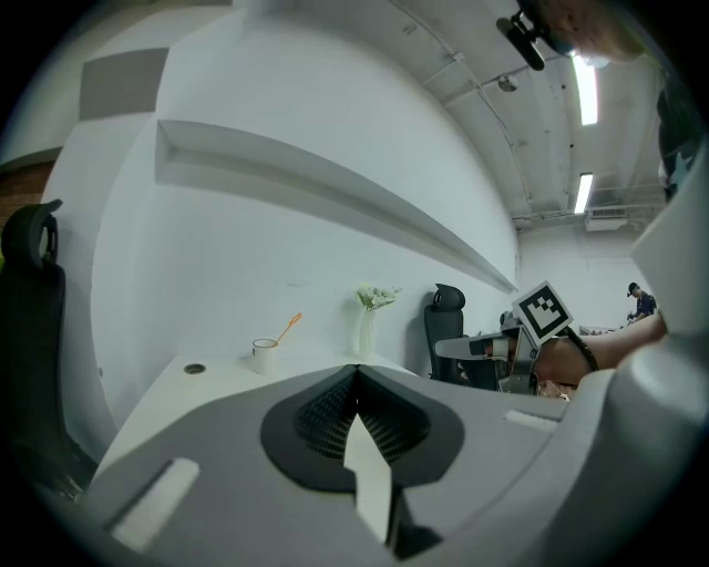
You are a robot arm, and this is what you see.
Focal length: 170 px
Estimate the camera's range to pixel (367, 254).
30.7 in
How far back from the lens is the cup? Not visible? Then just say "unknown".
17.0 in
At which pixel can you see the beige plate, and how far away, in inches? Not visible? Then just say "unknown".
unknown
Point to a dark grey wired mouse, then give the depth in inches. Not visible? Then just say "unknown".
unknown
